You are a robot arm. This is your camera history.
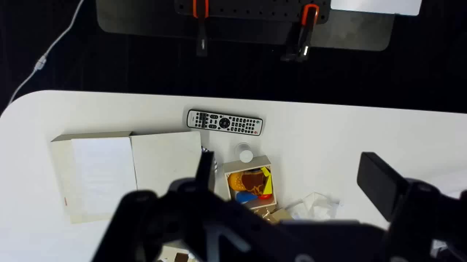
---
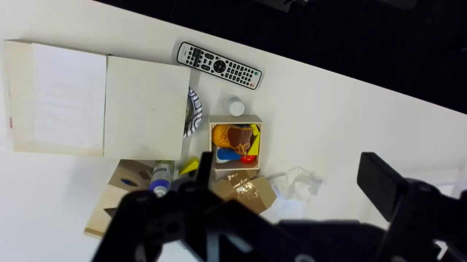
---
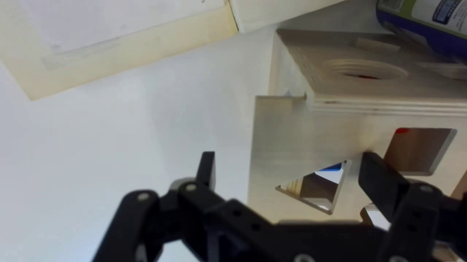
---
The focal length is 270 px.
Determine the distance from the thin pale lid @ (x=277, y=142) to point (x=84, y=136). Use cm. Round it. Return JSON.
{"result_cm": 24}
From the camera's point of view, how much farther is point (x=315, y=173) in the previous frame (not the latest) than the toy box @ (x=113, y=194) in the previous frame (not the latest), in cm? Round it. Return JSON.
{"result_cm": 23}
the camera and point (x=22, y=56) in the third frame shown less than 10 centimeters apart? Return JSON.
{"result": false}
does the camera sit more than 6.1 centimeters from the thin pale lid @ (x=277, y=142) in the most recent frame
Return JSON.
{"result": true}
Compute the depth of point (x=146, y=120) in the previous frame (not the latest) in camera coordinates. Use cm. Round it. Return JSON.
{"result_cm": 63}
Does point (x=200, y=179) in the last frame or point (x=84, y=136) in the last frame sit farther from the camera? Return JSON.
{"result": "point (x=84, y=136) in the last frame"}
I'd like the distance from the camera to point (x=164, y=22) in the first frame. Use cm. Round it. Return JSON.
{"result_cm": 63}
